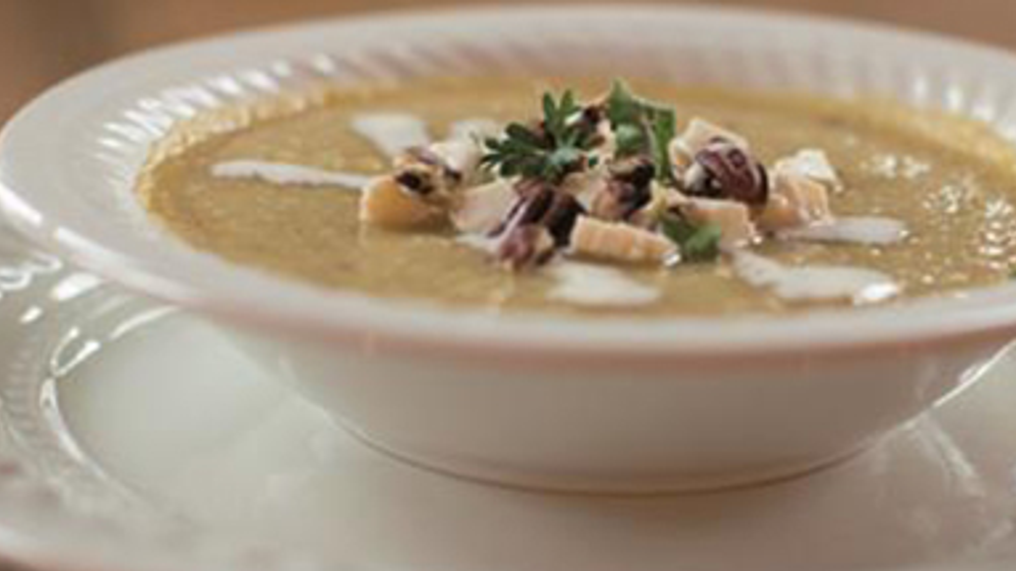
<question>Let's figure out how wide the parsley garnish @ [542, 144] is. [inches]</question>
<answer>0.7 inches</answer>
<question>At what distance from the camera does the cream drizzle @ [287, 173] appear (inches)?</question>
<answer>25.6 inches</answer>
